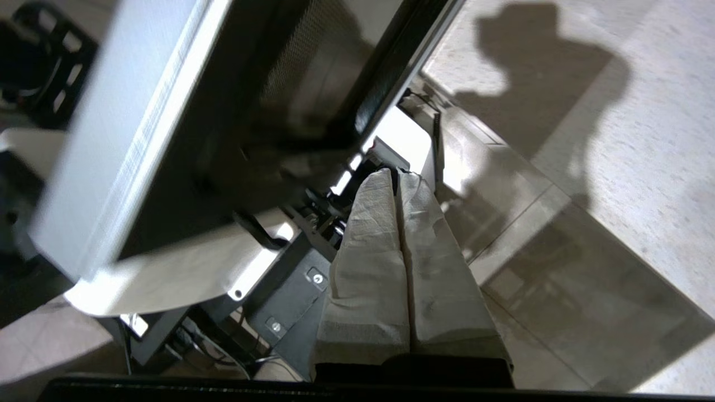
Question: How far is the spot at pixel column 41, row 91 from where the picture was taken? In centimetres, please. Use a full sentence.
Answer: The spot at pixel column 41, row 91 sits 47 centimetres from the camera.

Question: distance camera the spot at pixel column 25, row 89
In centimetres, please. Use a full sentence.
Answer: The range from the camera to the spot at pixel column 25, row 89 is 46 centimetres.

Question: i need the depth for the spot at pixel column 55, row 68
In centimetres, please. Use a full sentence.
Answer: The z-distance from the camera to the spot at pixel column 55, row 68 is 46 centimetres.

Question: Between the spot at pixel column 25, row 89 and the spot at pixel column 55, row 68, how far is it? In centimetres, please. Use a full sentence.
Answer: Measured point to point, the spot at pixel column 55, row 68 and the spot at pixel column 25, row 89 are 4 centimetres apart.

